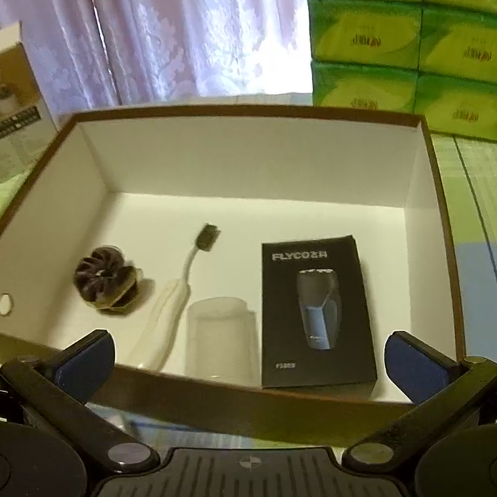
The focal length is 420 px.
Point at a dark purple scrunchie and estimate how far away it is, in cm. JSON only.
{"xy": [107, 278], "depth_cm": 35.4}
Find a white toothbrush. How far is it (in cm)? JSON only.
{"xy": [174, 300], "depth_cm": 36.9}
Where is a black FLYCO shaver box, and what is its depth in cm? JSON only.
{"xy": [314, 306], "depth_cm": 30.1}
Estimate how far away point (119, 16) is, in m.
1.222
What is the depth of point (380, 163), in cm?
37.1
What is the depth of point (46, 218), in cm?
36.1
